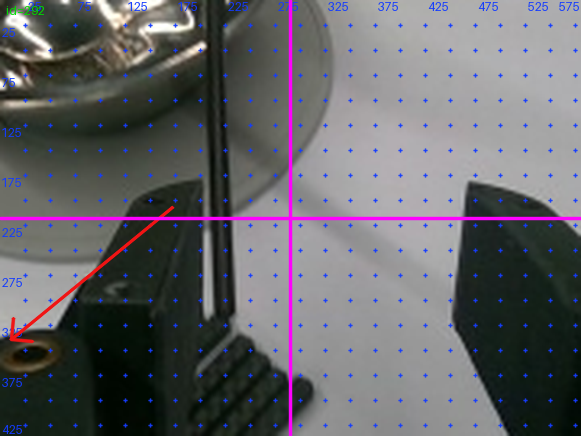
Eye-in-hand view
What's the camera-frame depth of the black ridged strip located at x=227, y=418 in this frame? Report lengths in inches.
7.0 inches
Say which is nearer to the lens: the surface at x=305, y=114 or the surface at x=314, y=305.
the surface at x=314, y=305
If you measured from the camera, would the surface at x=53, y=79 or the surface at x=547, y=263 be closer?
the surface at x=547, y=263
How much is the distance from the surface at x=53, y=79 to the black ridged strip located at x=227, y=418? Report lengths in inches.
5.2 inches
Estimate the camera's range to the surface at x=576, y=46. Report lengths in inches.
9.9 inches
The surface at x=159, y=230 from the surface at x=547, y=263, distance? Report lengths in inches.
1.7 inches
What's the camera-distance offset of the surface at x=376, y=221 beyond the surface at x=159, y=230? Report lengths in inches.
5.1 inches
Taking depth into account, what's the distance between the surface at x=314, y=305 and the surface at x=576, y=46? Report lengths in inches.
5.5 inches
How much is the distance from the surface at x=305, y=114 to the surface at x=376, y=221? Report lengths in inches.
1.8 inches
